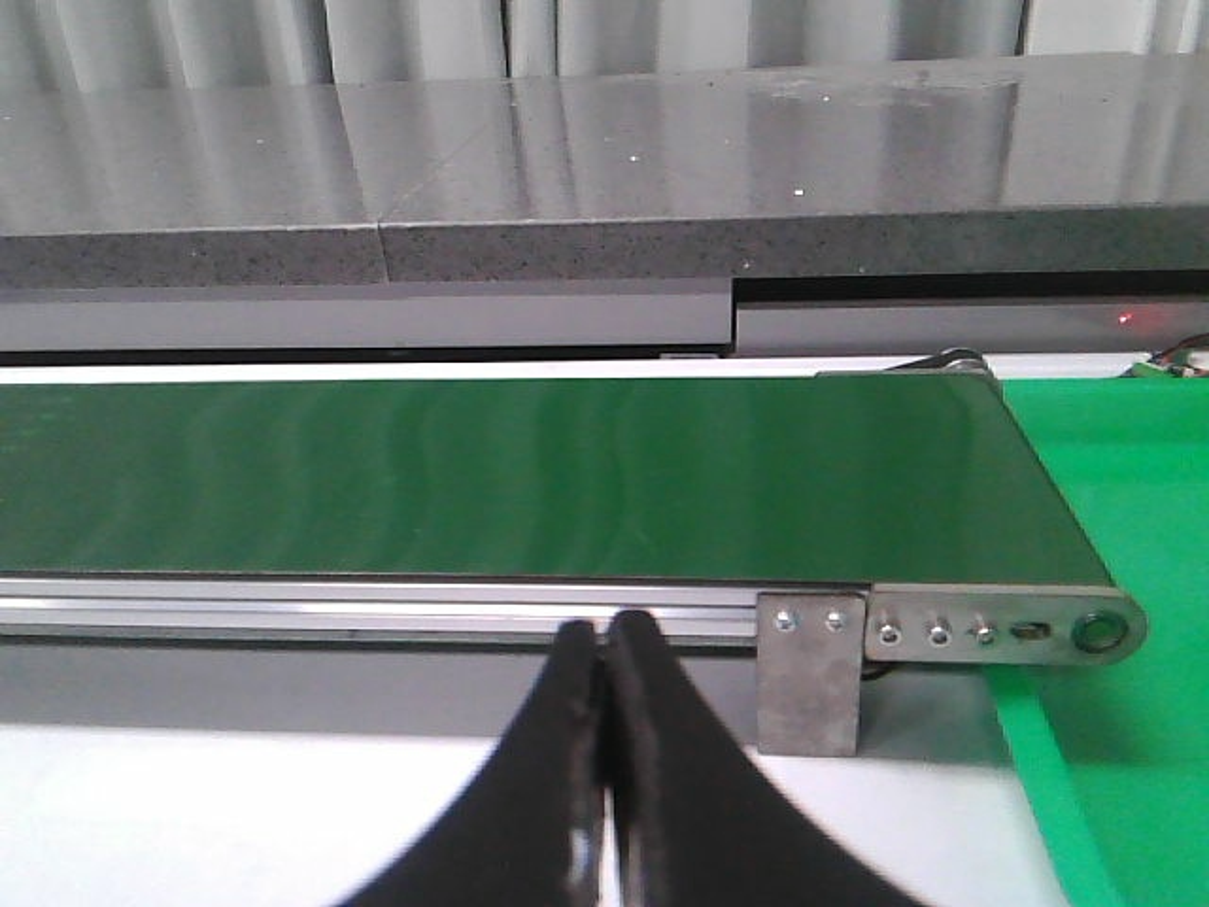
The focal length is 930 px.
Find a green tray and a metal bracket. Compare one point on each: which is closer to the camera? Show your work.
Green tray: at (1134, 567), depth: about 40.1 cm
Metal bracket: at (811, 671), depth: about 30.6 cm
Compare the depths: 30.6 < 40.1
Closer to the camera: metal bracket
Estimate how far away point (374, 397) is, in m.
0.43
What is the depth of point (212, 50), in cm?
122.4
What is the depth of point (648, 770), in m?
0.08
